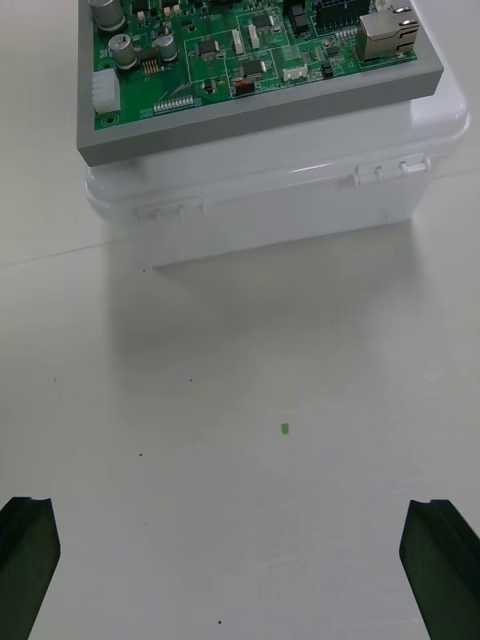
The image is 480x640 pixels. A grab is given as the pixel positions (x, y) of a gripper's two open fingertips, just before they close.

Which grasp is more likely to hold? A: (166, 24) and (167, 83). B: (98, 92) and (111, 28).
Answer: A

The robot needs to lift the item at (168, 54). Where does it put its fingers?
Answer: [[128, 92], [140, 27]]

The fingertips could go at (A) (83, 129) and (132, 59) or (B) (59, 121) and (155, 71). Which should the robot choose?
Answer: B

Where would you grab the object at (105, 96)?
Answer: [[78, 100], [139, 89]]

